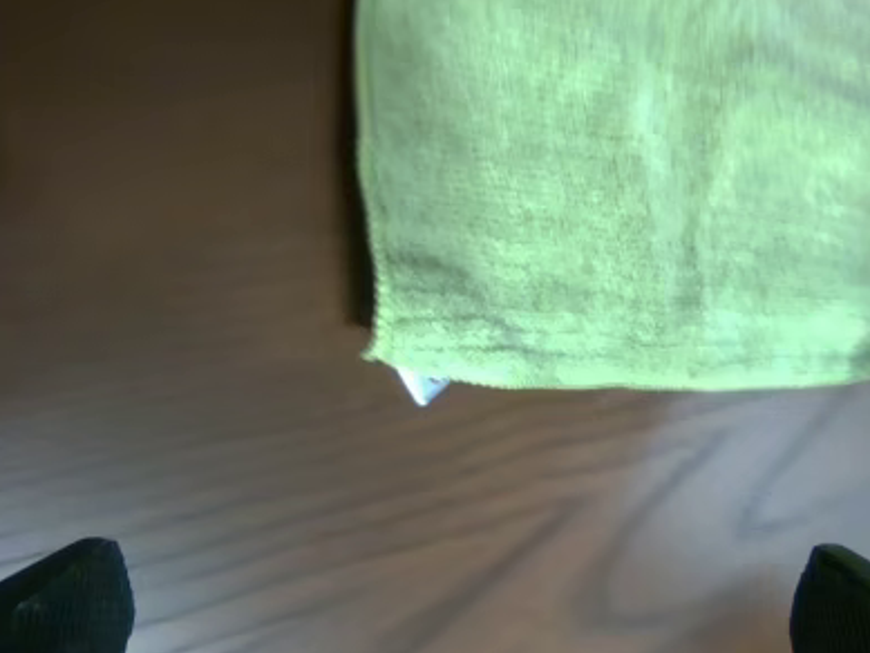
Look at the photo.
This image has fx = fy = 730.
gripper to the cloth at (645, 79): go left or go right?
right

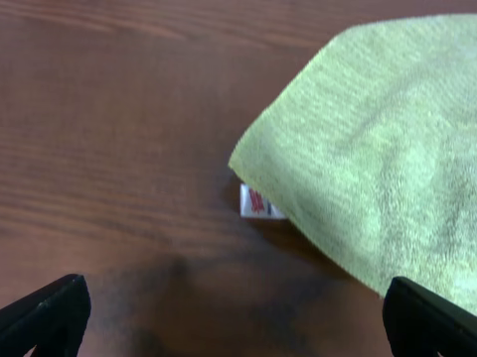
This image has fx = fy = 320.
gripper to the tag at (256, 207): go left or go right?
right

